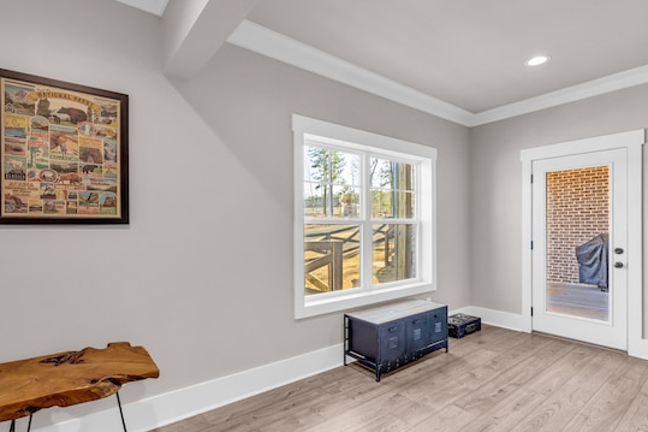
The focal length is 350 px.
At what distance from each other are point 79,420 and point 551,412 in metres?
2.93

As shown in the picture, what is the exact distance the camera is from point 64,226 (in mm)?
1908

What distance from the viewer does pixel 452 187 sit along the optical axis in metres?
4.39

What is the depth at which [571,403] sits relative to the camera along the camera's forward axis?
2.42 m

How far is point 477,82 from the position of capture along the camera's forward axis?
3.60 meters

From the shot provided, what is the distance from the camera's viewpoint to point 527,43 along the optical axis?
285 centimetres

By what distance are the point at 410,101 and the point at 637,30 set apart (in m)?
1.83

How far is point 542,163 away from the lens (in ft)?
13.1

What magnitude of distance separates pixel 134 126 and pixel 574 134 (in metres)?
4.17

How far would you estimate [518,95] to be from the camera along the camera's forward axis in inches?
156

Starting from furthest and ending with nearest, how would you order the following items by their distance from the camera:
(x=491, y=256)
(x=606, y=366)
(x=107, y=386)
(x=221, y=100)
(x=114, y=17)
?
1. (x=491, y=256)
2. (x=606, y=366)
3. (x=221, y=100)
4. (x=114, y=17)
5. (x=107, y=386)

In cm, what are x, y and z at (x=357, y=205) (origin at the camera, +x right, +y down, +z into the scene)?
(33, -10, 345)

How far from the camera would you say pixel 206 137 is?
7.91ft

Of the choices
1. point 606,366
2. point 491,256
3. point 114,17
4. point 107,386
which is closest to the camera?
point 107,386

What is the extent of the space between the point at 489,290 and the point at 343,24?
3565mm

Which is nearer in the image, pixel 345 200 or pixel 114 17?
pixel 114 17

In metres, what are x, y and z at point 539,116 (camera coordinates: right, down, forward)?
(2.46, -1.13, 4.04)

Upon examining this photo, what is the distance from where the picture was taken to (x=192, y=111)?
236 cm

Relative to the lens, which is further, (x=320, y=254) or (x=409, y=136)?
(x=409, y=136)

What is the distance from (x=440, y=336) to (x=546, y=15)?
8.95 ft

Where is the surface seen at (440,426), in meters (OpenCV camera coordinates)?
(0.73, 1.32, 2.13)

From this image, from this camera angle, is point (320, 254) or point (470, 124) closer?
point (320, 254)

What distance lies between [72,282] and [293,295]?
1495mm
